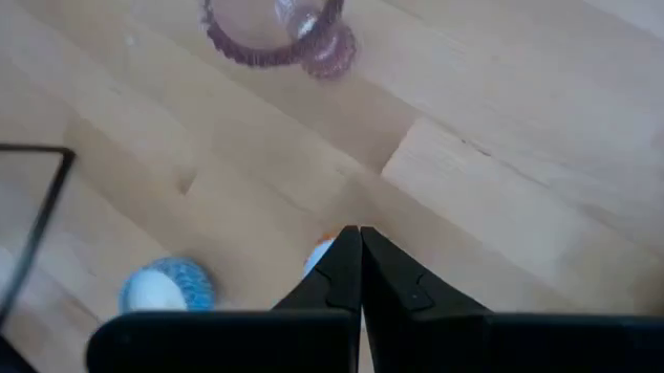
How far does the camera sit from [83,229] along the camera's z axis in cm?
28.9

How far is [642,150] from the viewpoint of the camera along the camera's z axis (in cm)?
18.2

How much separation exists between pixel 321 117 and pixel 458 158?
0.300 feet

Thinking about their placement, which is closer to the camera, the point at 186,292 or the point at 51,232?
the point at 186,292

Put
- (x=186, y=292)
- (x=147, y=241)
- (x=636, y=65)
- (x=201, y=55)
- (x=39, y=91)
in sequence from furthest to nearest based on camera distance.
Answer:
(x=39, y=91)
(x=147, y=241)
(x=201, y=55)
(x=186, y=292)
(x=636, y=65)

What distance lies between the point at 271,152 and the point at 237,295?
11.0 cm

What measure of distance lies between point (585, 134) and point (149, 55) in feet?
0.987

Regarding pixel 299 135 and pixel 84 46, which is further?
pixel 84 46

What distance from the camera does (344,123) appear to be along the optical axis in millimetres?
224

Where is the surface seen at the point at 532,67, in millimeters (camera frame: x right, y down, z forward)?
(115, -68, 193)

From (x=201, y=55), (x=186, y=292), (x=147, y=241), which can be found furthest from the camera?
(x=147, y=241)

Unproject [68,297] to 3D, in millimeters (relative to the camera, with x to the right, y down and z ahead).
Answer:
(-234, 98, 299)

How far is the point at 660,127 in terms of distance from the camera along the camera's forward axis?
0.590ft

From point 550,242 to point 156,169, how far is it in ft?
0.906

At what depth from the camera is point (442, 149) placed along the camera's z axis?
20.9cm

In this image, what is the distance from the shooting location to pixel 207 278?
0.822 ft

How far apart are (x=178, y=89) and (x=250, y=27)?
13.5 cm

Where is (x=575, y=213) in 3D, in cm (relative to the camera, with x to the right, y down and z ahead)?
(13.8, 1.5, 19.3)

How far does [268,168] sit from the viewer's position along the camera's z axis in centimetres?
24.0

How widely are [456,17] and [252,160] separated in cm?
16.1

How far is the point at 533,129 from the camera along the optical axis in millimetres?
195

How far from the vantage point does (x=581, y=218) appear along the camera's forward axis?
0.192 metres

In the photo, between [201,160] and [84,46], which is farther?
[84,46]
